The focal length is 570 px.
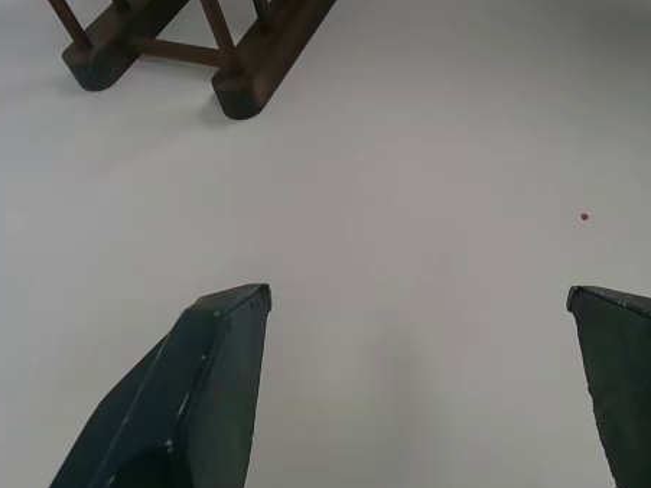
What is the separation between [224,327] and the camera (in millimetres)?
78

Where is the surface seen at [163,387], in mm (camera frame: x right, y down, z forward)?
(-19, 17, 68)

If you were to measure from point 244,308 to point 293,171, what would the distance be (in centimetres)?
16.9

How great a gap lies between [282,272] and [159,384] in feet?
0.495

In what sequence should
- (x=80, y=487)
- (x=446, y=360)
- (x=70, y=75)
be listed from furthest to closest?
(x=70, y=75) > (x=446, y=360) > (x=80, y=487)

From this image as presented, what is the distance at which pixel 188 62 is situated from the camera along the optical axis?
307mm

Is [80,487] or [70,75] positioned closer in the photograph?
[80,487]

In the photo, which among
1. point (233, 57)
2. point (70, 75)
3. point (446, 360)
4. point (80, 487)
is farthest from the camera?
point (70, 75)

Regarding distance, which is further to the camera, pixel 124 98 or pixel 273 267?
pixel 124 98

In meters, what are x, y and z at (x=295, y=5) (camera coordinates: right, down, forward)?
(-0.015, -0.120, 0.289)

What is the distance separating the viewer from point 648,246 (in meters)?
0.199

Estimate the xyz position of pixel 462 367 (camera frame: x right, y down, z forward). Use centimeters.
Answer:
(4.5, 4.0, 18.2)

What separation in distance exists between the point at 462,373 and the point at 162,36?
249mm

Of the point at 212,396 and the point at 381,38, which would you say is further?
the point at 381,38

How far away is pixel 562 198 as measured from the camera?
217 millimetres

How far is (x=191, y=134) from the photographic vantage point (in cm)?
27.7

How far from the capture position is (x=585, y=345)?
0.097 m

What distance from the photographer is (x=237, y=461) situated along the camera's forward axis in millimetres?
79

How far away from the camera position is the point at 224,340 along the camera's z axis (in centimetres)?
7.6

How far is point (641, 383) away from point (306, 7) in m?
0.262

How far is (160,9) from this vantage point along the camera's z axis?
324mm

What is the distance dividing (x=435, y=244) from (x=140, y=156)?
14.6 cm
